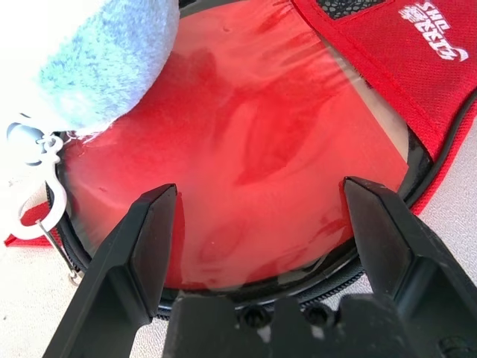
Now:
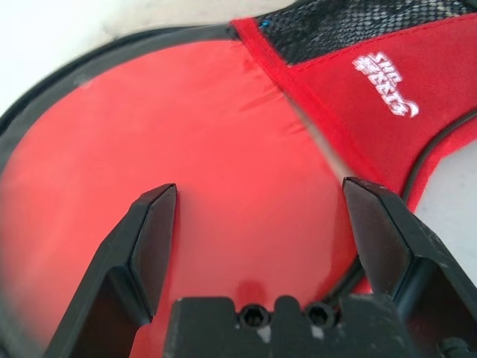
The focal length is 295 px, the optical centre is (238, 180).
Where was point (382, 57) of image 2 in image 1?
[430, 5]
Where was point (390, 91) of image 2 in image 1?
[437, 38]
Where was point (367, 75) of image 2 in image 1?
[413, 23]
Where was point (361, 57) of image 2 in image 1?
[407, 6]
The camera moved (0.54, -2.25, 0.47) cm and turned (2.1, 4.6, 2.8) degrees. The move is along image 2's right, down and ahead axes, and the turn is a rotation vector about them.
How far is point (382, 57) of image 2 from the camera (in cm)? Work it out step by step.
Match in image 1: (430, 5)
Lens distortion: small
Without the rotation = (430, 5) rotated by (-2.1, -4.6, -2.8) degrees = (387, 19)
Parallax in y = 19 - 57 = -38 px
Pixels from centre = 19 - 180 = -161 px
Depth = (focal length × move down - pixels from centre × move ahead) / parallax = (295 × (-2.25) - (-161) × 0.47) / (-38) = (-663.75 - (-75.67)) / (-38) = -588.08 / (-38) = 15.5 cm
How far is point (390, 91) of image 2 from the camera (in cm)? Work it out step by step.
Match in image 1: (437, 38)
Lens distortion: small
Without the rotation = (437, 38) rotated by (-2.1, -4.6, -2.8) degrees = (395, 49)
Parallax in y = 49 - 91 = -42 px
Pixels from centre = 49 - 180 = -131 px
Depth = (focal length × move down - pixels from centre × move ahead) / parallax = (295 × (-2.25) - (-131) × 0.47) / (-42) = (-663.75 - (-61.57)) / (-42) = -602.18 / (-42) = 14.3 cm
